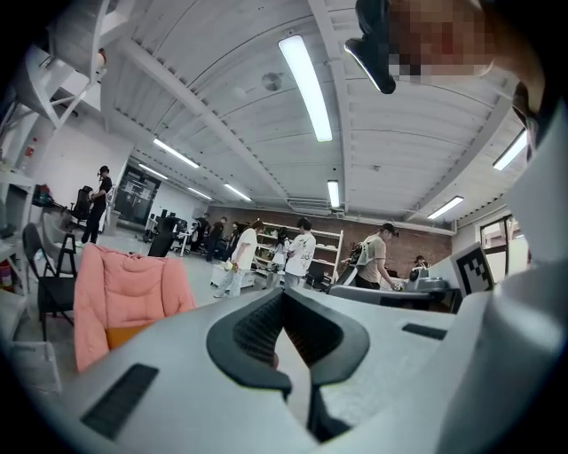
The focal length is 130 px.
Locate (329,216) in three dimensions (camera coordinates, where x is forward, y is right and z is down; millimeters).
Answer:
(4392, 1597, -270)

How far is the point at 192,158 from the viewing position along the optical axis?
3232 mm

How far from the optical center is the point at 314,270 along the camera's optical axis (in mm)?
3598

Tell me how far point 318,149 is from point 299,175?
105.0cm

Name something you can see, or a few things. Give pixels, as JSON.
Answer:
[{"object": "orange cushion", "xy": [125, 335]}]

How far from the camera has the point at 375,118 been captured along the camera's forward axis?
122.6cm

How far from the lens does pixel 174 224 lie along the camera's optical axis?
1.026 metres

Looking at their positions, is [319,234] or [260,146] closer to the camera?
[260,146]

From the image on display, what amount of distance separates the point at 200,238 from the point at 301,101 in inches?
206.28

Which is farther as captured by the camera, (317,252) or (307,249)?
(317,252)

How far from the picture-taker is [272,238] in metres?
4.917

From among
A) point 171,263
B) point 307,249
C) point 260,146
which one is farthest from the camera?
point 260,146

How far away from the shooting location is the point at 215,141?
2424 millimetres

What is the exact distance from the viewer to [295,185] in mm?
3771

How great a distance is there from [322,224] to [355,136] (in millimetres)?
3149

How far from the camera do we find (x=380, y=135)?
1439 mm

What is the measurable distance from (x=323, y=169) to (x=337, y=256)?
2334mm

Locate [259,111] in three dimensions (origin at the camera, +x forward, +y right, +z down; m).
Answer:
(1.598, -0.334, -1.661)
